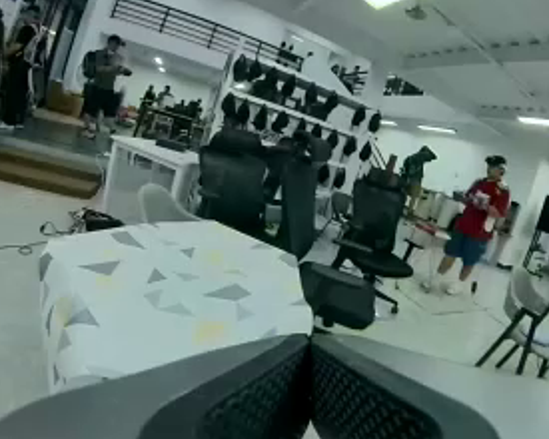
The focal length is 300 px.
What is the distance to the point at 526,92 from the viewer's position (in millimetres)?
3175

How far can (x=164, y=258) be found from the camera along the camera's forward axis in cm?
81.4

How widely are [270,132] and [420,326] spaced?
8.151 ft

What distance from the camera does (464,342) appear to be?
220.7cm

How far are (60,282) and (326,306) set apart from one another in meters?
1.05

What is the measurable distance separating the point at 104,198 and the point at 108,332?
2.31 m

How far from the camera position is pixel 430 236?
266.6 centimetres

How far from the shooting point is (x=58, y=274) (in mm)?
633

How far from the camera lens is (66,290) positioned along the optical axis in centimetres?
58.7

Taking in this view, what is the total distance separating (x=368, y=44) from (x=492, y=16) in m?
1.96

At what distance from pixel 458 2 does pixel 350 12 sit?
1.45m

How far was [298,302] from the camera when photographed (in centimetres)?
77.6

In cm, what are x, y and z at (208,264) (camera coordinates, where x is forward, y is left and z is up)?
(84.7, 18.4, -12.6)

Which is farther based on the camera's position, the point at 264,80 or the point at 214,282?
the point at 264,80

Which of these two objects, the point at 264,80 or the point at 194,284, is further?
the point at 264,80

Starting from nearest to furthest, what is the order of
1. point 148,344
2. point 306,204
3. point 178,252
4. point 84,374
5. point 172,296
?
point 84,374
point 148,344
point 172,296
point 178,252
point 306,204

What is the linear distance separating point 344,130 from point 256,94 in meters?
1.17

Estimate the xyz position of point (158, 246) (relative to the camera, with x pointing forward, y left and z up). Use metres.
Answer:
(0.866, 0.336, -0.081)

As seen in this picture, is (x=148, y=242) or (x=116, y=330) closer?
(x=116, y=330)

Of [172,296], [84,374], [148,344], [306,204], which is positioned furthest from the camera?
[306,204]

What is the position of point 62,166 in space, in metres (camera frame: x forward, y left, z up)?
(3.018, 2.352, 0.531)

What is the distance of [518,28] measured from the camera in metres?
2.04

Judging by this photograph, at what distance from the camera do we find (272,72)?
9.876ft
